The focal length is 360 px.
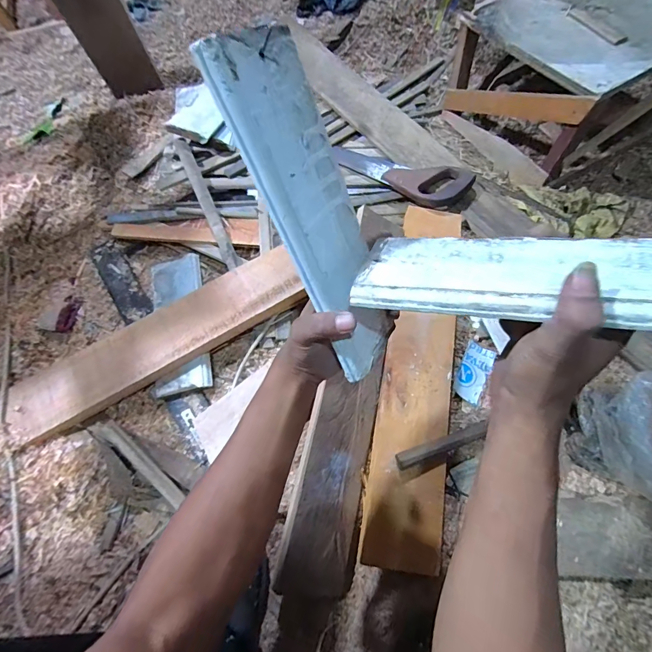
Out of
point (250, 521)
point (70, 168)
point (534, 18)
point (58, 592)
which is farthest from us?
point (70, 168)

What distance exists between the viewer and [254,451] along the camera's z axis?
32.2 cm

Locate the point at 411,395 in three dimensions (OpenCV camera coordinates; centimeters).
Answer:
(13.0, 10.5, 54.1)

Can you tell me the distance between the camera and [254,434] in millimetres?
327

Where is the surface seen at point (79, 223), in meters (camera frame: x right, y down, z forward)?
(-0.515, -0.214, 0.748)

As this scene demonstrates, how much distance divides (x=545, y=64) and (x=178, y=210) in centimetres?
69.1

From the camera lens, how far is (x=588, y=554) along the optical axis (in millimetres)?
450

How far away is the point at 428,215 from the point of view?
0.67 metres

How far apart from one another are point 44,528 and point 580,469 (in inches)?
30.17

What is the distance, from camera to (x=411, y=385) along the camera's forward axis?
54.6 centimetres

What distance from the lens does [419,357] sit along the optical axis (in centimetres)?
56.3

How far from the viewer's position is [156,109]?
85.6cm

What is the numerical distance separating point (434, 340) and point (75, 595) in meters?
0.61

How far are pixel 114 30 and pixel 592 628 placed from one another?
1.29 metres

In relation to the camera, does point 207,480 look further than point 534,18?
No

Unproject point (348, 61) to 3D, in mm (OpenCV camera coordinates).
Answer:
(59, -692, 936)

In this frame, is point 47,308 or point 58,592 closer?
point 58,592

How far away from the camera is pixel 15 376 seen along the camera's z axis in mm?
590

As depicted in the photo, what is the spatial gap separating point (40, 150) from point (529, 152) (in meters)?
1.10

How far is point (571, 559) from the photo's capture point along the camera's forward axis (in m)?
0.45

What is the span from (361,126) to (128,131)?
541 millimetres

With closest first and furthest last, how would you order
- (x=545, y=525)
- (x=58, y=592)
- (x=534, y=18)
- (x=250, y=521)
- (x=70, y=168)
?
(x=545, y=525) < (x=250, y=521) < (x=58, y=592) < (x=534, y=18) < (x=70, y=168)

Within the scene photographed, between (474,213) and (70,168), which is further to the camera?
(70,168)
